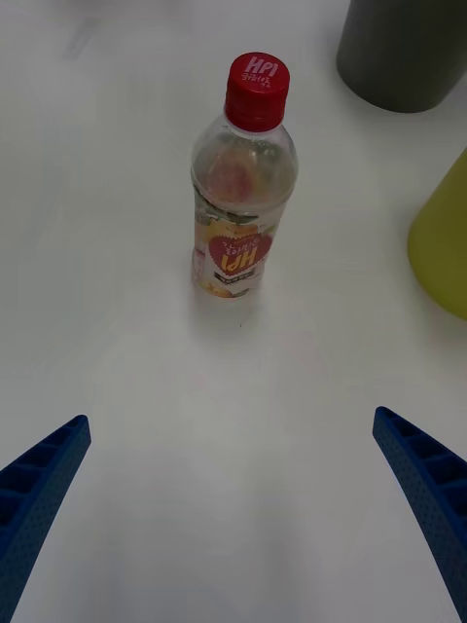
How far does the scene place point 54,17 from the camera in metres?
0.467

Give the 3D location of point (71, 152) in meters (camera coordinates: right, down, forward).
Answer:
(-0.166, -0.171, 0.399)

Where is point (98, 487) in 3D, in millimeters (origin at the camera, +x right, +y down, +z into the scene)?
(-100, 133, 291)

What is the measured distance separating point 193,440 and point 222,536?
0.075m

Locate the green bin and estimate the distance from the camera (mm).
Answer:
(443, 244), 346 mm

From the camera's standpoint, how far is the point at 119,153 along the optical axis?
1.341 ft

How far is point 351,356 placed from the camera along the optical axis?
0.354m

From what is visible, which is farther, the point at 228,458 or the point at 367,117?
the point at 367,117

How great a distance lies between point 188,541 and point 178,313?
18.5 centimetres

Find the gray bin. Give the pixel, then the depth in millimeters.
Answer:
(410, 49), 403 millimeters

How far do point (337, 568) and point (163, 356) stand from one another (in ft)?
0.708

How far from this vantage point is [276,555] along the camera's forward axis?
0.289 metres

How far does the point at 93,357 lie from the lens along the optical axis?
327mm

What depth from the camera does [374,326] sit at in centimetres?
36.7

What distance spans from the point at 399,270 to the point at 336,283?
72 millimetres

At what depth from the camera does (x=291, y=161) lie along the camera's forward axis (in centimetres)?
22.6

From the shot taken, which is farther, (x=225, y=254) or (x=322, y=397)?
(x=322, y=397)

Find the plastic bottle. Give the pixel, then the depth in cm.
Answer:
[242,186], 22.0 cm

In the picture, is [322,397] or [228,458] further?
[322,397]

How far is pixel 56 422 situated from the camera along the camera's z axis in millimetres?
302
